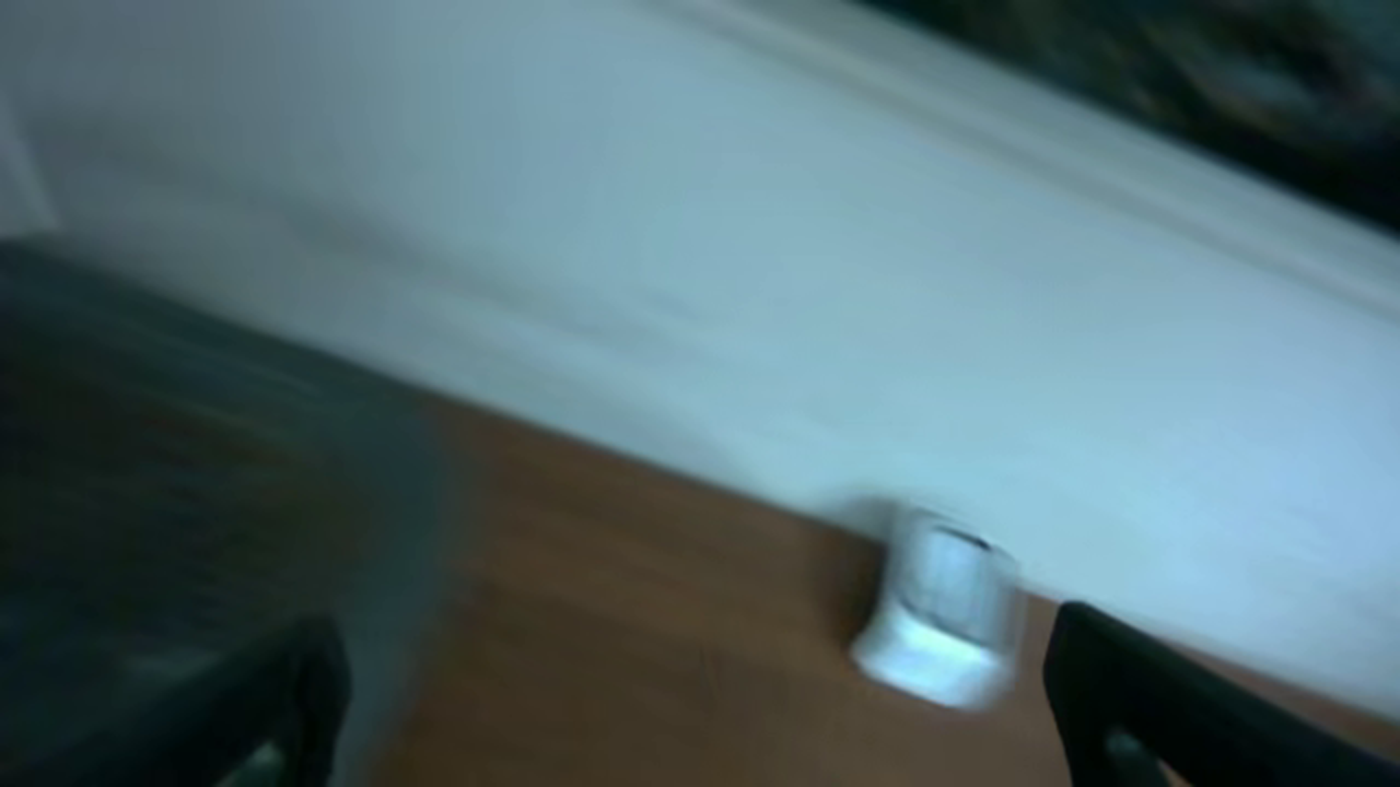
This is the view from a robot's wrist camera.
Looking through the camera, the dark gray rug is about 49 cm away.
